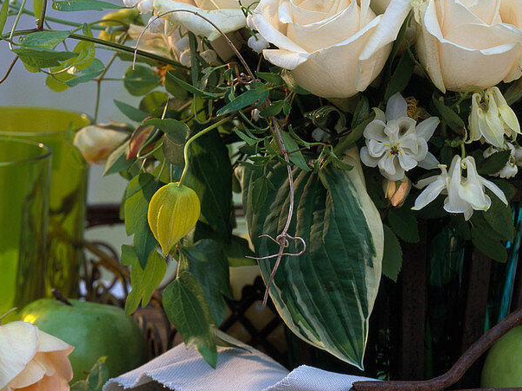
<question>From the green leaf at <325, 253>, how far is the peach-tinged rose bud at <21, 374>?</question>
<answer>around 182 millimeters</answer>
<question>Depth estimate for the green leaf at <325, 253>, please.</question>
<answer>around 719 millimeters</answer>
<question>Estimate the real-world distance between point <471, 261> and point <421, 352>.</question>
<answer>around 56 millimeters</answer>
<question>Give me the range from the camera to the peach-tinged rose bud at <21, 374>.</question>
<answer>around 762 millimeters</answer>
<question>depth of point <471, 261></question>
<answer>around 772 millimeters</answer>
